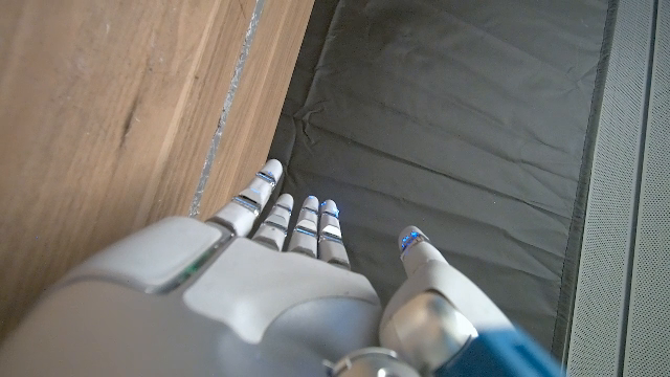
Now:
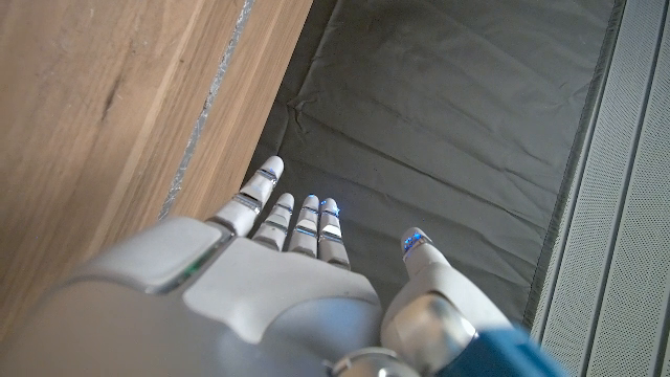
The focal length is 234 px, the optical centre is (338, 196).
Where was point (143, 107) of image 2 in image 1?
[161, 129]
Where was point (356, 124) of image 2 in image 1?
[365, 129]
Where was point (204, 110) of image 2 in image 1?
[218, 128]
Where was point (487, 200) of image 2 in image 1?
[505, 194]
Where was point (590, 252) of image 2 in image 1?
[611, 238]
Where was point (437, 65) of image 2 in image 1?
[440, 63]
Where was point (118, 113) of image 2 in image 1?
[137, 137]
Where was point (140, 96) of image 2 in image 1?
[158, 118]
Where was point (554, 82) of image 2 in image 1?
[560, 68]
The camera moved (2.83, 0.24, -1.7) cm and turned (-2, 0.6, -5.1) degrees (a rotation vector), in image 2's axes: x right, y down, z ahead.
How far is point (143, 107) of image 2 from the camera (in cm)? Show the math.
Match in image 1: (161, 129)
Lens distortion: small
Without the rotation = (161, 129) rotated by (2, -0.6, 5.1) degrees = (162, 104)
Parallax in x = 162 − 143 = 19 px
Pixels from centre = 162 − 338 = -176 px
Depth = (focal length × move right − pixels from centre × move ahead) / parallax = (234 × 2.83 − (-176) × (-1.7)) / 19 = (662.22 − 299.2) / 19 = 363.02 / 19 = 19.1 cm
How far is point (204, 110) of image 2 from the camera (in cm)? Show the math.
Match in image 1: (218, 128)
Lens distortion: small
Without the rotation = (218, 128) rotated by (2, -0.6, 5.1) degrees = (220, 108)
Parallax in x = 220 − 204 = 16 px
Pixels from centre = 220 − 338 = -118 px
Depth = (focal length × move right − pixels from centre × move ahead) / parallax = (234 × 2.83 − (-118) × (-1.7)) / 16 = (662.22 − 200.6) / 16 = 461.62 / 16 = 28.9 cm
